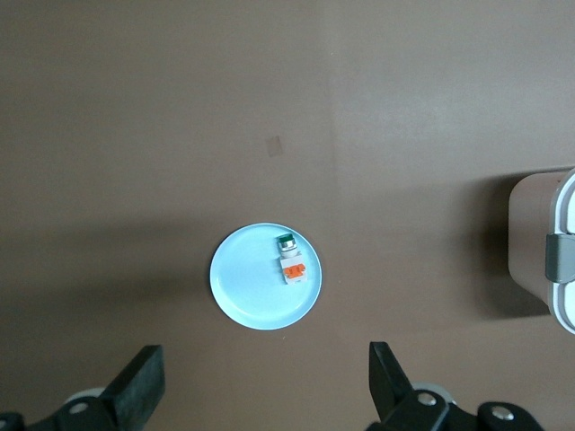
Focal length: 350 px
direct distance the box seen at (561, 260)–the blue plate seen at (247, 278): 44.6 cm
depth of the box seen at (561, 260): 43.8 cm
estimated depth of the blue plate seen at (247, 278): 58.7 cm
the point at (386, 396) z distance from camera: 12.2 cm
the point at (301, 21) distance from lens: 53.0 cm
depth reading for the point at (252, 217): 57.5 cm
